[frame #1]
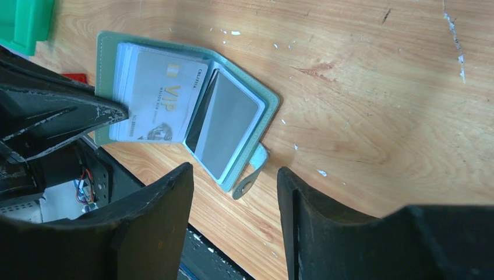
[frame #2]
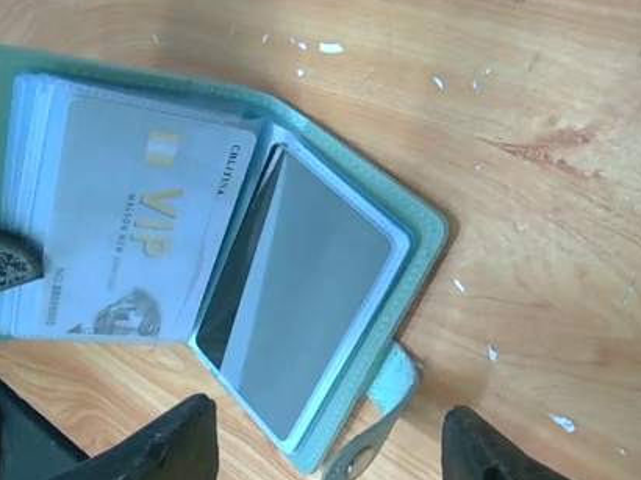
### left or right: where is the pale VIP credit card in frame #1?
left

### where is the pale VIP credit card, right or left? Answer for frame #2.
left

